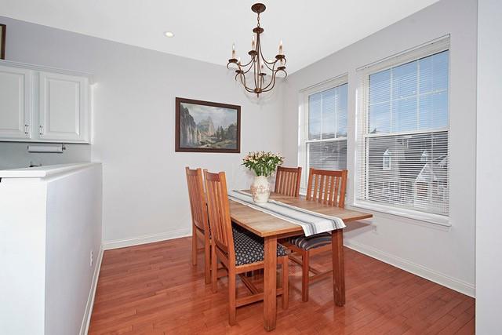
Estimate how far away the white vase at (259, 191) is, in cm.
227.7
